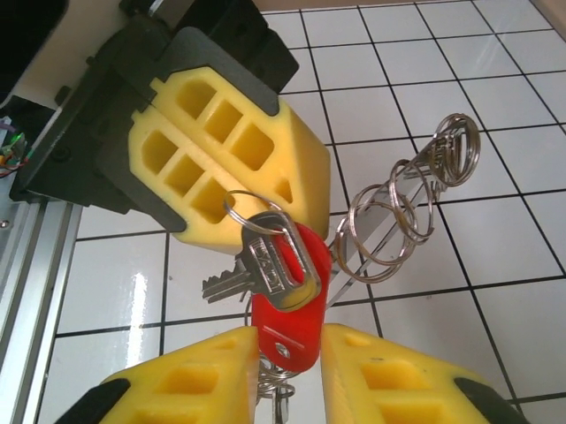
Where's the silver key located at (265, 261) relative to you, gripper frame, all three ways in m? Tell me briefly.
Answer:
Looks like 0.006 metres to the left, 0.021 metres up and 0.008 metres forward.
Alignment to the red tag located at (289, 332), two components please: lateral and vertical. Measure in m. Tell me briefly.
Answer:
You'd go 0.000 metres to the left and 0.001 metres up.
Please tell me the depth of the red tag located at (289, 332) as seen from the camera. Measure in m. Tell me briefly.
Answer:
The depth is 0.095 metres.
